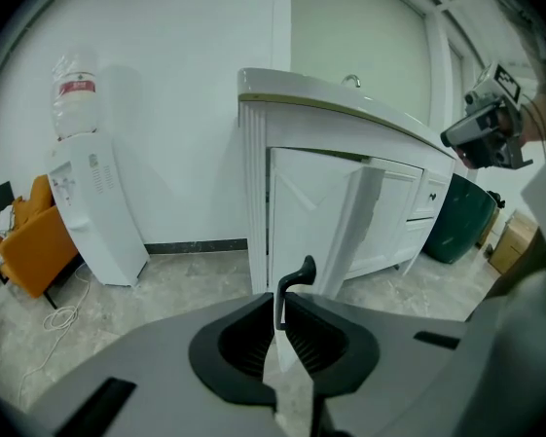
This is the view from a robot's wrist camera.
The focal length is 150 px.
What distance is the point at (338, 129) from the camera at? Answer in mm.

290 mm

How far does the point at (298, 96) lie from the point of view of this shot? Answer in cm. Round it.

23 cm

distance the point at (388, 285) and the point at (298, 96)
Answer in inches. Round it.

39 in

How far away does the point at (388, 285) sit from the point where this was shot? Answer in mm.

673 mm

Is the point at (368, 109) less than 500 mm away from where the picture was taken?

yes

